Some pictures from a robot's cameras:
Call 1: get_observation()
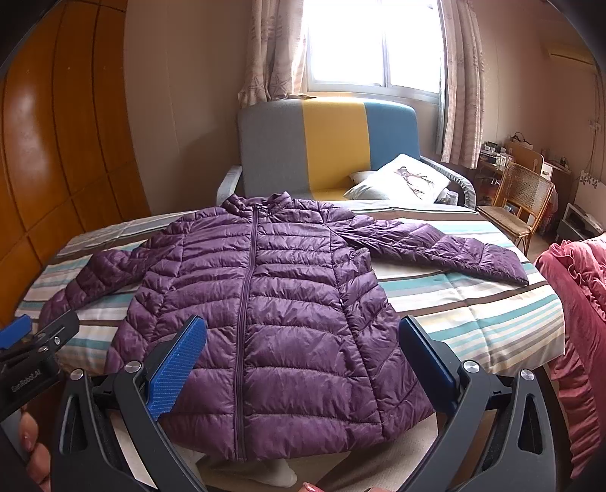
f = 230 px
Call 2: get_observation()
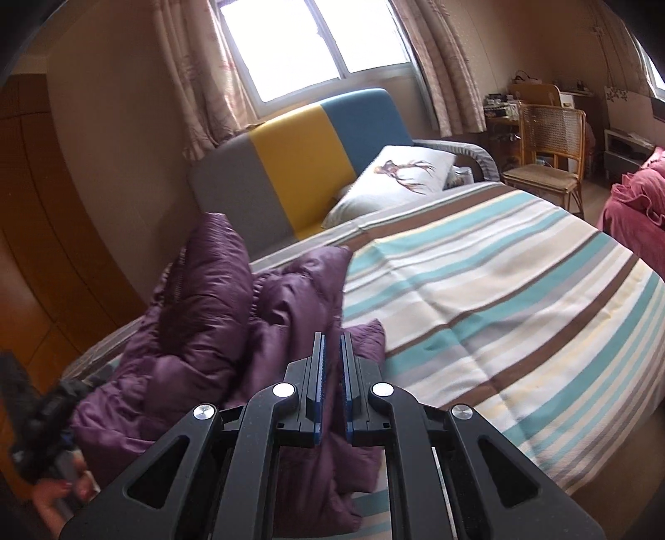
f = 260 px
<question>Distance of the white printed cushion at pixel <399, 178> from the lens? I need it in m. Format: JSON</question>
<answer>{"value_m": 0.779}</answer>
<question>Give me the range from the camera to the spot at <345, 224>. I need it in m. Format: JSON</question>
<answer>{"value_m": 0.522}</answer>
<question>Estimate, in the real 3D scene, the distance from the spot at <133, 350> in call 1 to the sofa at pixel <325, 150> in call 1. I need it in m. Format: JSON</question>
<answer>{"value_m": 1.263}</answer>
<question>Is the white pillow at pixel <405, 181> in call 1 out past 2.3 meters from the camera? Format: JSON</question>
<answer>{"value": false}</answer>
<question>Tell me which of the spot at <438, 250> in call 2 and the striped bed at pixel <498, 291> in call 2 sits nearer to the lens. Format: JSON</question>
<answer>{"value": "striped bed at pixel <498, 291> in call 2"}</answer>
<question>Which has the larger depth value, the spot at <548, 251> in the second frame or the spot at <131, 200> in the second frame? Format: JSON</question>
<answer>{"value": "spot at <131, 200> in the second frame"}</answer>
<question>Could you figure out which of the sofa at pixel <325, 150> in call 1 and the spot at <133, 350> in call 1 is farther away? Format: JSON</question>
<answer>{"value": "sofa at pixel <325, 150> in call 1"}</answer>
